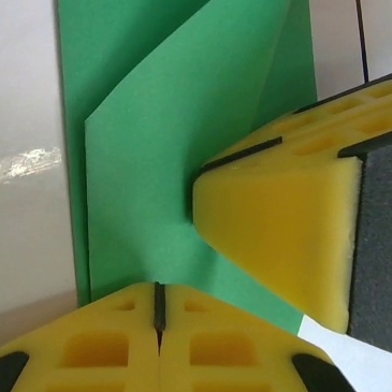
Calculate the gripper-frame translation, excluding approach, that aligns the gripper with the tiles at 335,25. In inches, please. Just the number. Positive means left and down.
[-2.5, -1.8]
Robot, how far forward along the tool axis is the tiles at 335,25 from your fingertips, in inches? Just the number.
3.5
